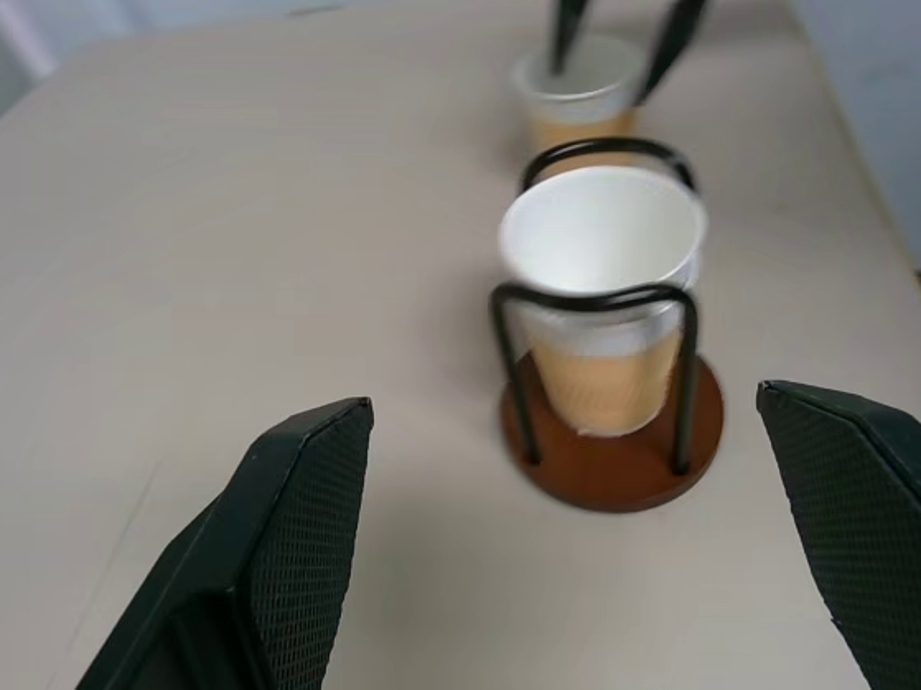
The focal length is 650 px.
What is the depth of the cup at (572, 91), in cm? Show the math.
Physical size: about 6.4 cm
Endpoints: (524, 100), (639, 80)
Apparent size = sqrt((639 - 524)^2 + (100 - 80)^2) = 117 px
Depth = focal length * physical size / apparent size = 650 * 6.4 / 117 = 35.6 cm
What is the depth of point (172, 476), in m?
0.321
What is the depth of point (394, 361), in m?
0.342
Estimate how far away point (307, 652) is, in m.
0.074
